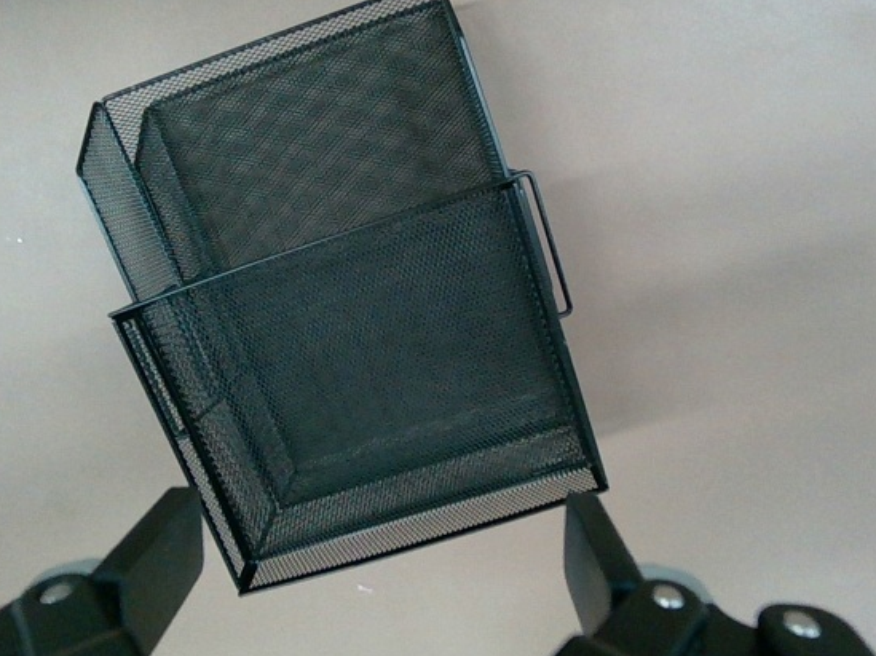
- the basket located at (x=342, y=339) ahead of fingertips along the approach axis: 0.341 meters
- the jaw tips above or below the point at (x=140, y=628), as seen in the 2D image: above
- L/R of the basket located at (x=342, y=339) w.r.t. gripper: left
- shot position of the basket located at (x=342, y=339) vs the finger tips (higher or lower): higher
